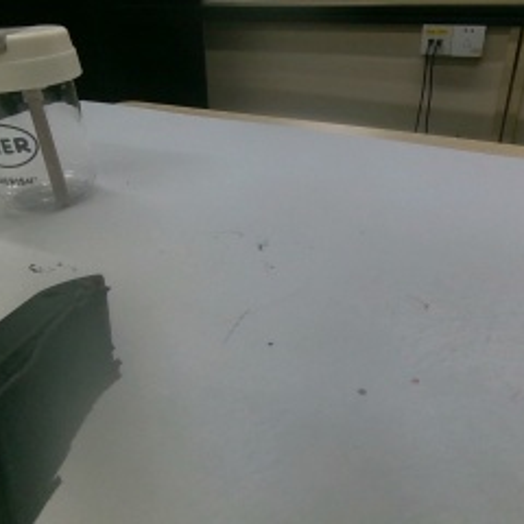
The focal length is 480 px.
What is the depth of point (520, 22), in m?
1.218
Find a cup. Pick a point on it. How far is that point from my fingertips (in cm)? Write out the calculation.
Where the fingertips would meet: at (324, 297), depth ≈ 11.2 cm
Cup: at (9, 68), depth ≈ 28.0 cm
Forward = object depth - fingertip depth = 28.0 - 11.2 = 16.8 cm
Right of the fingertips ≈ -17.4 cm
Down from the fingertips ≈ -12.4 cm
Total distance = √(forward² + right² + down²) = √(16.8² + (-17.4)² + (-12.4)²) = 27.2 cm
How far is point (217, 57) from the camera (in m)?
1.670
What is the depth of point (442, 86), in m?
1.432
